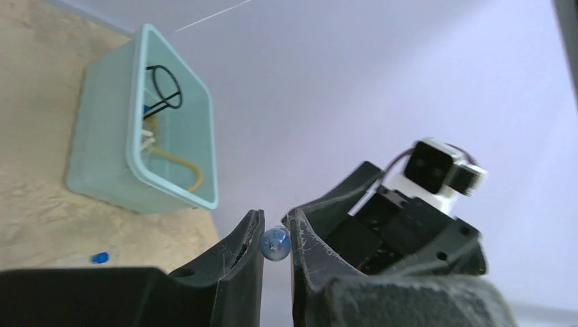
The camera sees the point at [409, 77] at a depth of 696 mm.
The camera sees the point at [242, 187] at a depth of 803 mm.
The camera sees the point at [307, 227] at a depth of 113 mm.
The camera sees the point at [517, 168] at a depth of 683 mm.
The camera sees the point at [277, 204] at a depth of 793 mm.
The camera sees the point at [499, 274] at a depth of 725 mm.
